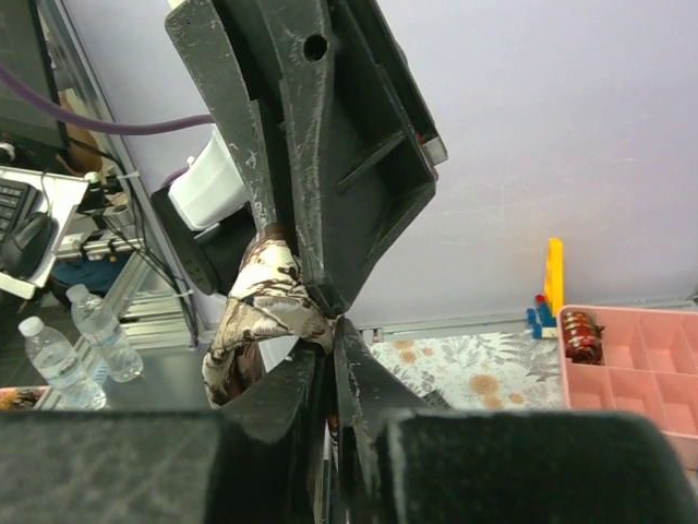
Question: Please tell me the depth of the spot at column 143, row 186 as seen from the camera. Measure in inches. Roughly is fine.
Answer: 32 inches

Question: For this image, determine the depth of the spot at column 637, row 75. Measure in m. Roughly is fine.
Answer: 0.70 metres

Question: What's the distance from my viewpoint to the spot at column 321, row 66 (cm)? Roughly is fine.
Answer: 14 centimetres

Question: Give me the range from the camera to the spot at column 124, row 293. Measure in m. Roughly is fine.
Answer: 1.17 metres

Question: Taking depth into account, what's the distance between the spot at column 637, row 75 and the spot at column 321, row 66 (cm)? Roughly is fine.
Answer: 74 centimetres

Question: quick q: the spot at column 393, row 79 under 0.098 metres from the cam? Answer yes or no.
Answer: No

